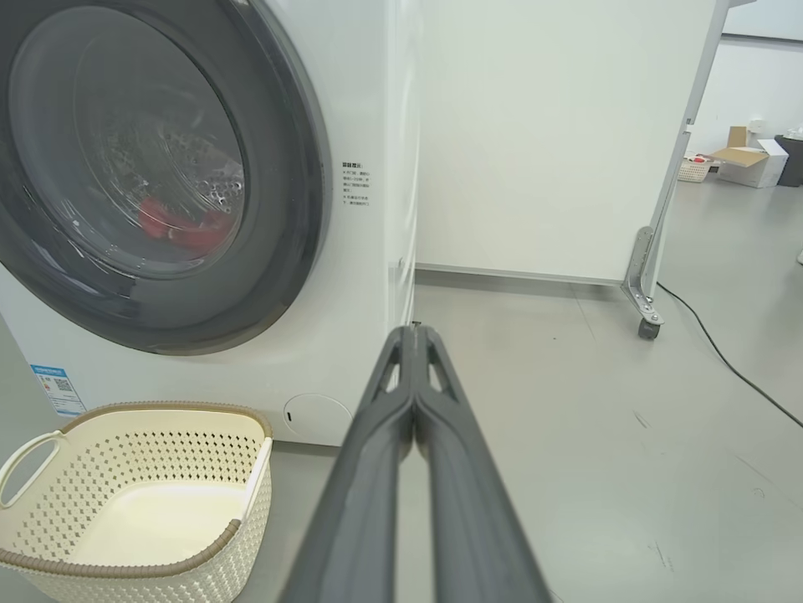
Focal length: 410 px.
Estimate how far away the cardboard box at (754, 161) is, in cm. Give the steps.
Real size ≈ 37.1 cm
Edge pixels: (724, 149), (781, 173)
Size in pixels = √((781 − 724)² + (173 − 149)²) = 62 px
Distance = focal length × real size ÷ size in pixels = 410 × 37.1 ÷ 62 = 245.3 cm
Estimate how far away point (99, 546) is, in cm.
50.9
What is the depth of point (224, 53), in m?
0.366
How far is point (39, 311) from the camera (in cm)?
56.6
